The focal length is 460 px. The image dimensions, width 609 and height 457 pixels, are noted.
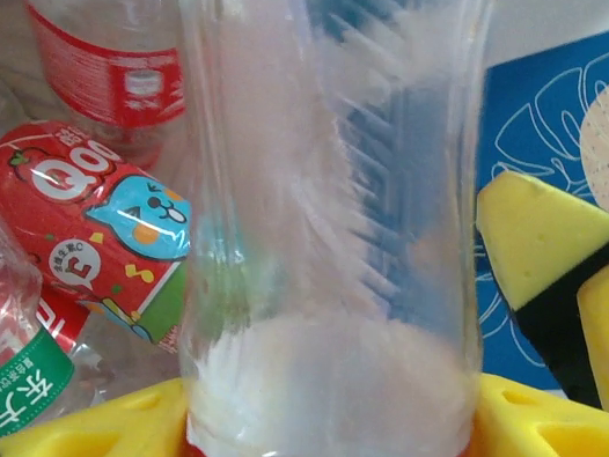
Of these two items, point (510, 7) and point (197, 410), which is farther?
point (510, 7)

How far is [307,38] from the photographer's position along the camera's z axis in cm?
6.9

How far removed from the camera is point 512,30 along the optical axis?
568 mm

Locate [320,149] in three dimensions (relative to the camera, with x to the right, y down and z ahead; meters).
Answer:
(0.002, -0.012, 0.071)

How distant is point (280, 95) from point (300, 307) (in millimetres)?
34

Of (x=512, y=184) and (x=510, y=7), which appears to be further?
(x=510, y=7)

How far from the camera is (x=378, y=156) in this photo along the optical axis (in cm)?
7.2

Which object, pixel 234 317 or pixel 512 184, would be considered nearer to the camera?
pixel 234 317

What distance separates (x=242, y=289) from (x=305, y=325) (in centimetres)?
1.2

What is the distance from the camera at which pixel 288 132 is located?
72 millimetres

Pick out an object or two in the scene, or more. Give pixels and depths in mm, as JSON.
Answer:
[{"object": "bottle", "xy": [334, 244], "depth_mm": 72}]

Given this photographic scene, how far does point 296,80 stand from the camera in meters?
0.07

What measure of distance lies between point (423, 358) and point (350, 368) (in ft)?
0.04

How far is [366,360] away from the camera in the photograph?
74 mm

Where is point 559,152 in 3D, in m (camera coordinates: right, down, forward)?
(0.311, -0.093, 0.540)

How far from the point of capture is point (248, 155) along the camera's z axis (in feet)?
0.24

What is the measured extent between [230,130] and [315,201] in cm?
1.8

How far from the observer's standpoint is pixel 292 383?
0.240ft
